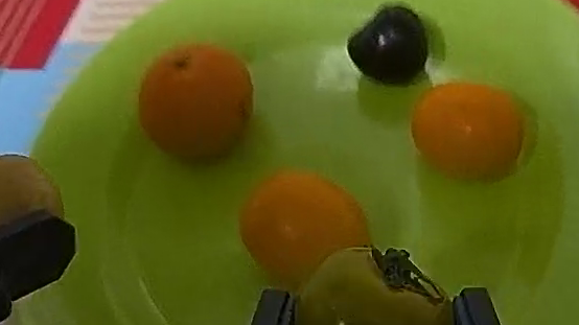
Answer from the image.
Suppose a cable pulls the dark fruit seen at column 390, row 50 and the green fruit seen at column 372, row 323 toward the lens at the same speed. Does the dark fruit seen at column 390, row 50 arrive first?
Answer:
no
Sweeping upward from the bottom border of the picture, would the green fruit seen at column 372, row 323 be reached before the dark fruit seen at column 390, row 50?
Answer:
yes
